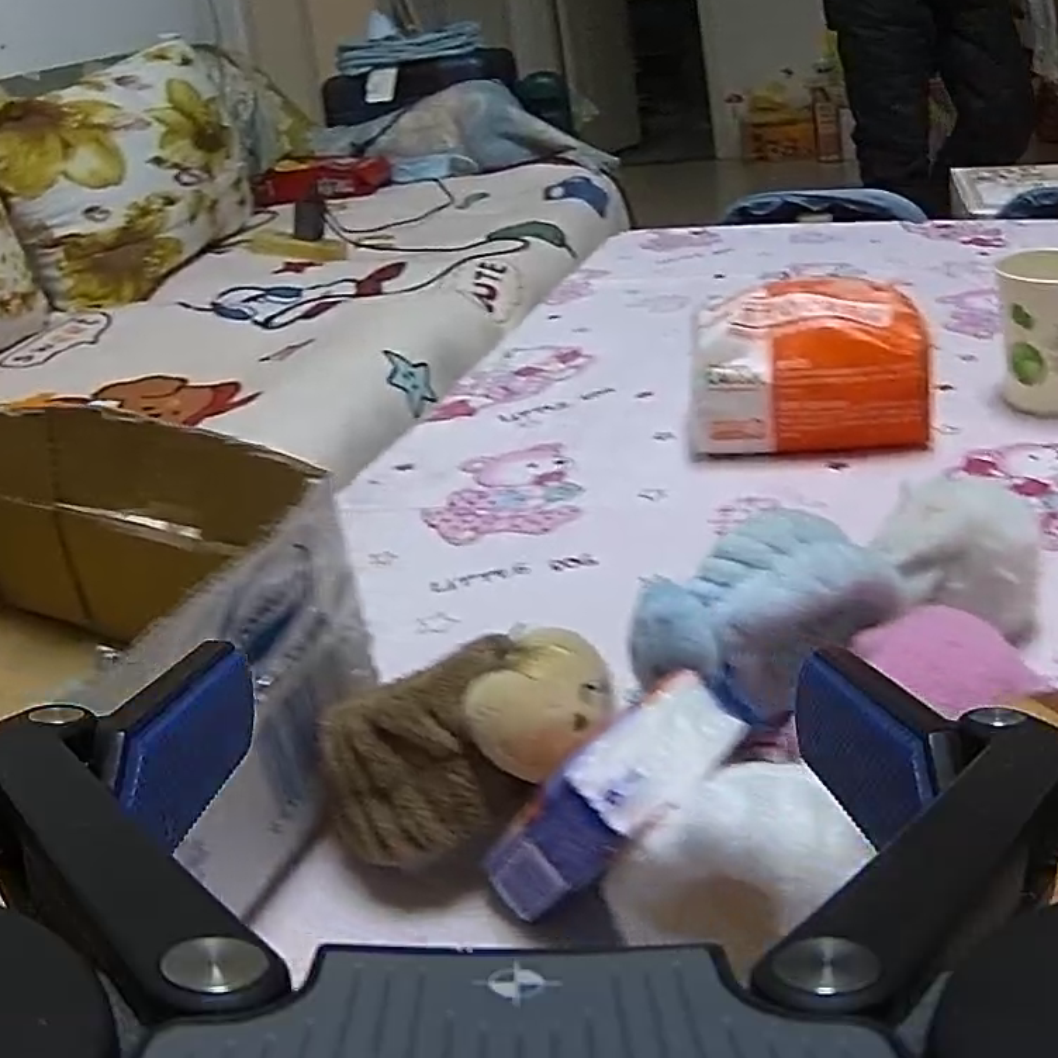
Suppose the planner mirrors the frame horizontally. Which side, left or right, holds the paper cup? Format: JSON
Answer:
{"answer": "left"}
Would moving the orange tissue pack leftward in the camera view bring it horizontally closer to the paper cup? Format: JSON
Answer:
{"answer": "no"}
For someone facing the lens head-on, which arm, left or right, could reach the orange tissue pack without crossing their body? Format: JSON
Answer:
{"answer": "left"}
